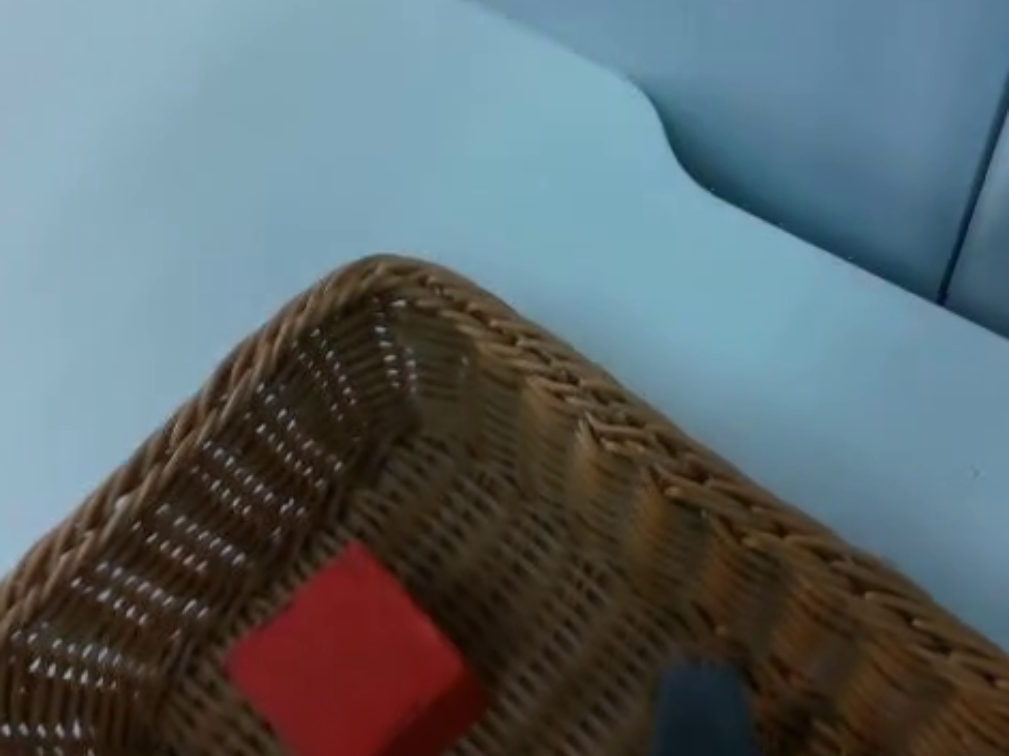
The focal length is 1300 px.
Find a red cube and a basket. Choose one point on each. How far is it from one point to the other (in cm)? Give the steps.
Red cube: pixel (350, 671), depth ≈ 34.8 cm
Basket: pixel (534, 386), depth ≈ 38.2 cm
Offset across the image ≈ 9.0 cm
Depth offset = 38.2 - 34.8 = 3.4 cm
Straight-line distance = √(offset across the image² + depth offset²) = √(9.0² + 3.4²) = 9.6 cm
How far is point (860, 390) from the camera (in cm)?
43.1
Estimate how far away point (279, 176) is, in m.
0.49
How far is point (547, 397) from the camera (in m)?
0.38
